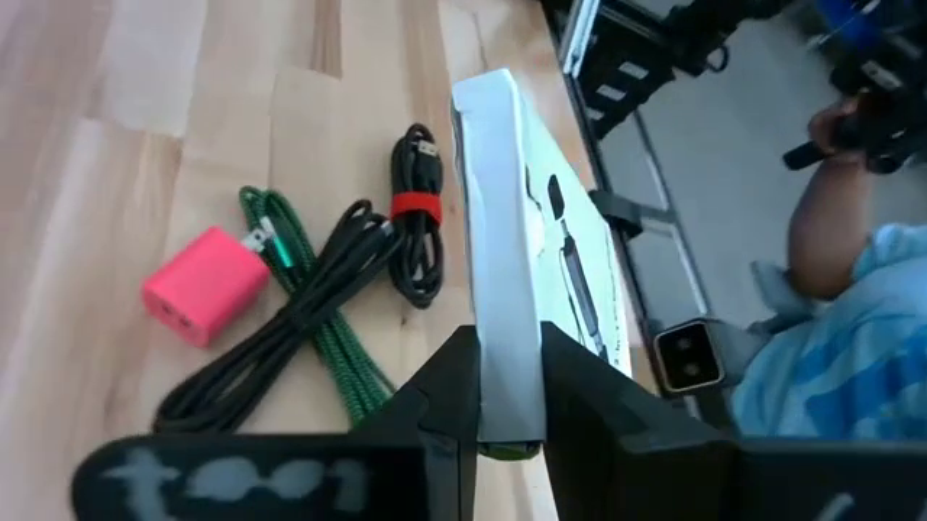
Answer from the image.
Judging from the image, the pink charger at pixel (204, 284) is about 0.066 m long.
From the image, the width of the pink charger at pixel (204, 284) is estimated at 0.036 m.
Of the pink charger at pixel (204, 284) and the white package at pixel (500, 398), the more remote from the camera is the pink charger.
